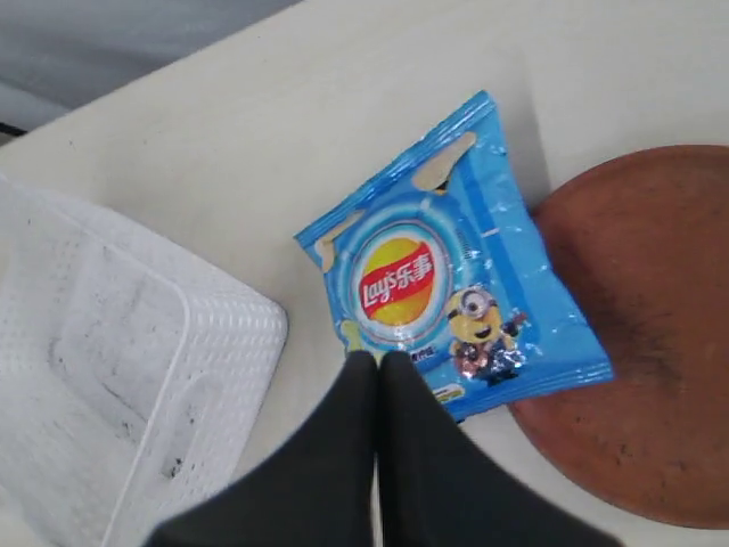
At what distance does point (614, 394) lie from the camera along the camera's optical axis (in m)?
0.240

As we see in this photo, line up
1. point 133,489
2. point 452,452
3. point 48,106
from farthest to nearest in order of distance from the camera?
point 48,106 > point 133,489 > point 452,452

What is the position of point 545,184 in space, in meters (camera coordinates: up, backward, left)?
(0.033, -0.274, -0.088)

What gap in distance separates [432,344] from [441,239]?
4.8cm

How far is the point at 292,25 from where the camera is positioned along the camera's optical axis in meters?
0.363

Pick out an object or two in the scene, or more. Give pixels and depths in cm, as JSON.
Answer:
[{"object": "bag", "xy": [447, 266], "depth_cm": 25.6}]

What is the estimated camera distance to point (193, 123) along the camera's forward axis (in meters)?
0.394

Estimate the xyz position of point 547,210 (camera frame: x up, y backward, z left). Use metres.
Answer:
(0.019, -0.264, -0.086)

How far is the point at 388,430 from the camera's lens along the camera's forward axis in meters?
0.090

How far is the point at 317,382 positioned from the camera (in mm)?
315

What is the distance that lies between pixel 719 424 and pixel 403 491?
20.8 cm

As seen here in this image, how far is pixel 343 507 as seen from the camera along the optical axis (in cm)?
6.1

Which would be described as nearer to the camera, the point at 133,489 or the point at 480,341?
the point at 480,341

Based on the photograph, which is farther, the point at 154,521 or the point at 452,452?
the point at 154,521

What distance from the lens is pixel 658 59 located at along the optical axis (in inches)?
10.18

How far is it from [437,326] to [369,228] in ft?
0.210

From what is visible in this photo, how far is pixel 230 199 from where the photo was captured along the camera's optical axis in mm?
366

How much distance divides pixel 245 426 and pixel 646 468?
210mm
